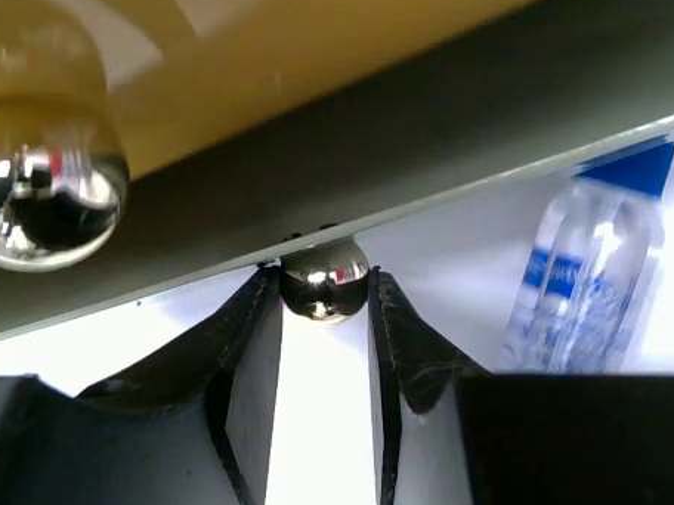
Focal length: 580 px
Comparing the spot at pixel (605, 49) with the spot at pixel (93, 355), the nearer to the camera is the spot at pixel (605, 49).
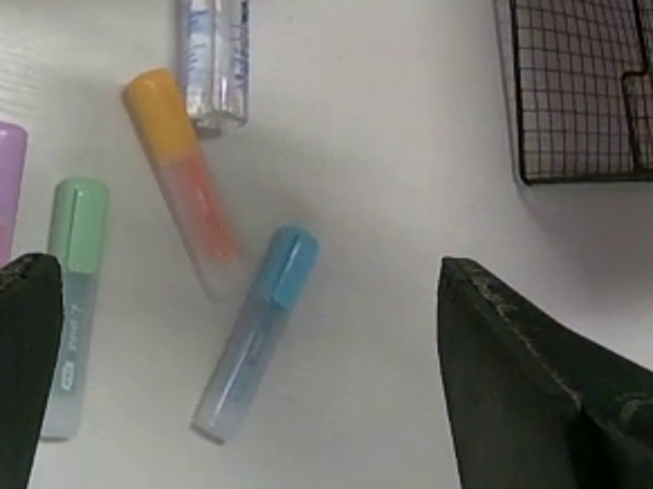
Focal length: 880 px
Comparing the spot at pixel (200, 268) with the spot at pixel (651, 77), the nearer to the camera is the spot at pixel (200, 268).
